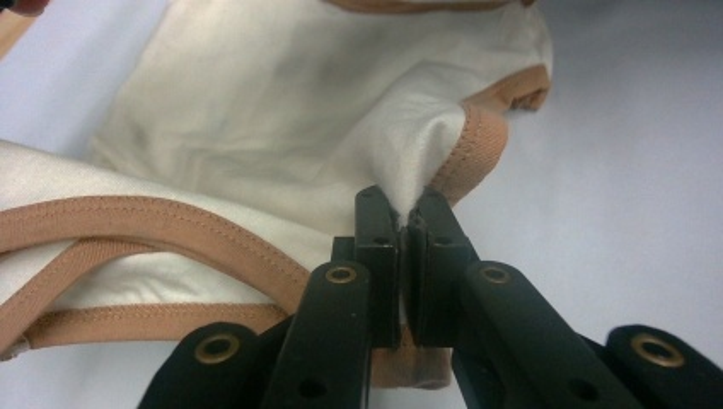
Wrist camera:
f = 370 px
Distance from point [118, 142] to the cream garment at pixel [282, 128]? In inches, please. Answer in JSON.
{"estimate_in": 3.8}
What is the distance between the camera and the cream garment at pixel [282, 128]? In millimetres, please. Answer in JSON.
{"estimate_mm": 186}
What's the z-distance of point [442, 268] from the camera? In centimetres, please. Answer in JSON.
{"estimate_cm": 7.8}
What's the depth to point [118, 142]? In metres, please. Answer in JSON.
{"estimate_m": 0.204}
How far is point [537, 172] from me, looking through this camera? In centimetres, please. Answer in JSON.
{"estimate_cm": 14.9}
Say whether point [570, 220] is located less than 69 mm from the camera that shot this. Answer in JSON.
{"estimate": false}
